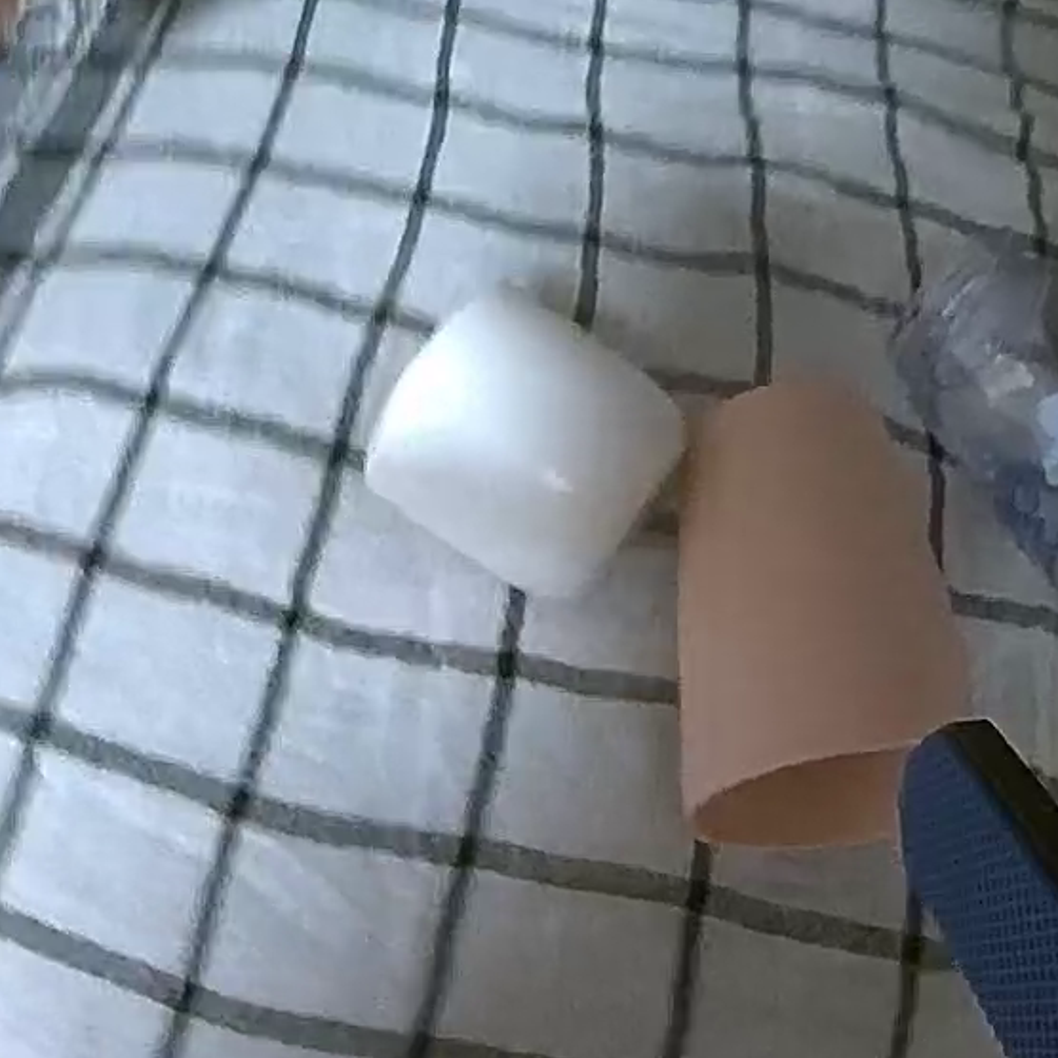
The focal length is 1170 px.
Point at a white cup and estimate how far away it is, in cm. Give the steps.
Location: (524, 442)
Edge pixels: (409, 366), (635, 519)
Size in pixels = √((635 − 409)² + (519 − 366)²) = 273 px
Real size ≈ 6.6 cm
Depth = focal length × real size ÷ size in pixels = 1170 × 6.6 ÷ 273 = 28.3 cm
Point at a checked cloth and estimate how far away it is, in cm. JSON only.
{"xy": [333, 1053], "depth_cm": 24.8}
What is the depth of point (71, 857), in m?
0.27
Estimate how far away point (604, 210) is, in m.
0.40
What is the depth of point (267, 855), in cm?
27.6
